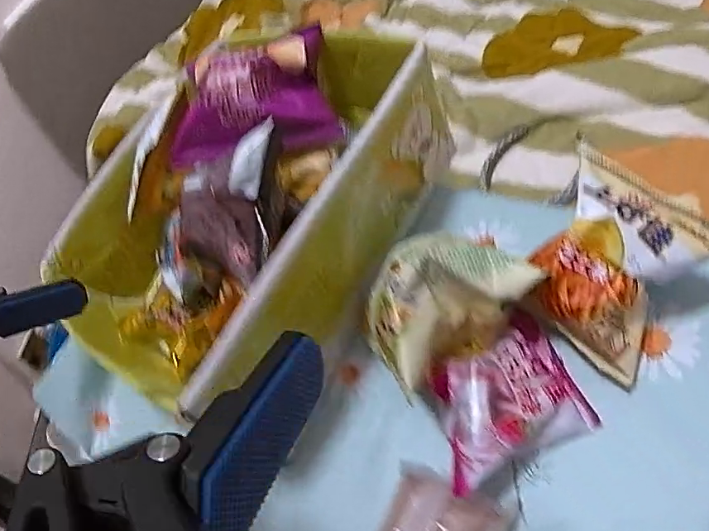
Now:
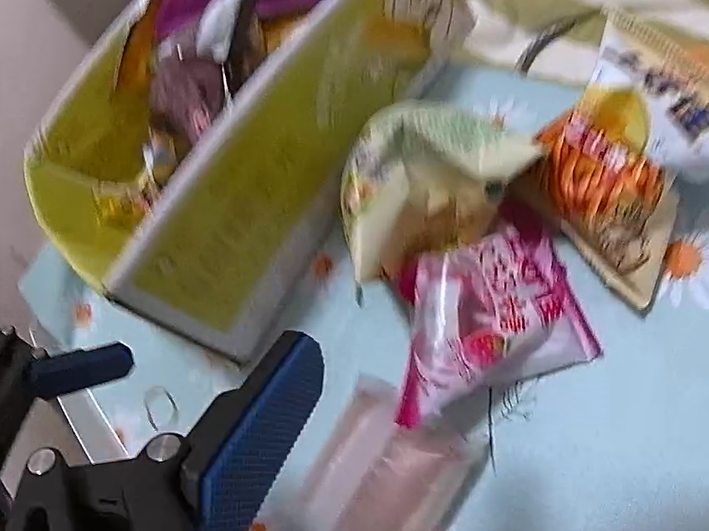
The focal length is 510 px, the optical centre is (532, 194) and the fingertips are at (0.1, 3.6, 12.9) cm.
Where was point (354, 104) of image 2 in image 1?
[370, 235]
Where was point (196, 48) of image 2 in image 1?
[229, 186]
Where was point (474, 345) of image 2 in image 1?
[505, 428]
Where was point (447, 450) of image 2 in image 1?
[489, 512]
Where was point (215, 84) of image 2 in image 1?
[250, 221]
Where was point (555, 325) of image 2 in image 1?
[561, 405]
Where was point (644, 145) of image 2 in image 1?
[620, 261]
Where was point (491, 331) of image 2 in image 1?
[516, 416]
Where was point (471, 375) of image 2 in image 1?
[506, 452]
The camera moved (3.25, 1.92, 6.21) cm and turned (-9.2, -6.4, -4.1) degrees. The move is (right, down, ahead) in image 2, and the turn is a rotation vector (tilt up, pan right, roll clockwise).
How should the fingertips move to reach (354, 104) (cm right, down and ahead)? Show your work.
Same point in image 1: (370, 235)
Lens distortion: small
Without the rotation = (370, 235) rotated by (9.2, 6.4, 4.1) degrees = (431, 144)
Disparity in x = 431 - 354 = 77 px
Pixels from centre = 431 - 532 = -101 px
Depth = (focal length * move right - pixels from centre * move ahead) / disparity = (510 * 3.25 - (-101) * 6.21) / 77 = (1657.5 - (-627.21)) / 77 = 2284.71 / 77 = 29.7 cm
Right of the camera ≈ -11.0 cm
Down from the camera ≈ -5.5 cm
From the fingertips = (right, down, depth) - fingertips = (-11.0, -5.5, 29.7) - (0.1, 3.6, 12.9) = (-11.1, -9.1, 16.8) cm
Is that point where the fingertips would close? no
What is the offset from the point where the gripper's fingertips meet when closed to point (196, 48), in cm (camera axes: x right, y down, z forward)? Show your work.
Same point in image 1: (229, 186)
Lens distortion: too large to triangulate
Depth ≈ 23.5 cm
Right of the camera ≈ -19.1 cm
Down from the camera ≈ -8.3 cm
From the fingertips = (right, down, depth) - fingertips = (-19.1, -8.3, 23.5) - (0.1, 3.6, 12.9) = (-19.2, -11.9, 10.6) cm
Is that point where the fingertips would close? no
